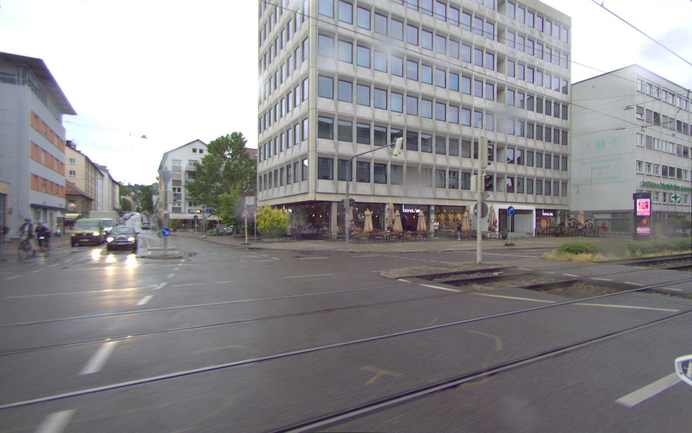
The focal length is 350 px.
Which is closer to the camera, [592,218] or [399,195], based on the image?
[399,195]

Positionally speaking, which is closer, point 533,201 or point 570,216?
point 533,201

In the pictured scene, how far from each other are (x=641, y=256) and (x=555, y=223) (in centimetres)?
2819

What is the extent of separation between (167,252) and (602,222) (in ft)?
163

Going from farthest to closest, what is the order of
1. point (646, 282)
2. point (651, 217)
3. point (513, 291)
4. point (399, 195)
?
point (651, 217) → point (399, 195) → point (646, 282) → point (513, 291)

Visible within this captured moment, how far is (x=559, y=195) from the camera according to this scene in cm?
4741

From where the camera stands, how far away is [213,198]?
157ft

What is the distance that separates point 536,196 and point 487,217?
606 inches

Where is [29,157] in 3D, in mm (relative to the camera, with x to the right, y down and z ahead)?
(-32326, -6006, 35909)

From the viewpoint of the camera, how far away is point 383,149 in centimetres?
3279

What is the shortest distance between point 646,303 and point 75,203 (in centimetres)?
8007

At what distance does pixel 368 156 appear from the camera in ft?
105

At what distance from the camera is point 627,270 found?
418 inches

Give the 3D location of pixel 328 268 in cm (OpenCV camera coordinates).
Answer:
(-63, 146, 1093)

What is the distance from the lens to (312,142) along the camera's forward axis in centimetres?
2920

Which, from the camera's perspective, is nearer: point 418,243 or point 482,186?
point 482,186

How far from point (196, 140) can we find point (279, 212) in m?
54.5

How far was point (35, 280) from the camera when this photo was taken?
846cm

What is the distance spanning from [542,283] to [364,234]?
1733 cm

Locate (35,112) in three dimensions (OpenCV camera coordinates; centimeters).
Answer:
(-3381, -1101, 3830)

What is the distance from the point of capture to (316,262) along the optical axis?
12882mm

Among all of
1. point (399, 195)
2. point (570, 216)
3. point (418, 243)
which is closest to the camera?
point (418, 243)

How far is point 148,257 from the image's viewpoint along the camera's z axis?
15.1m
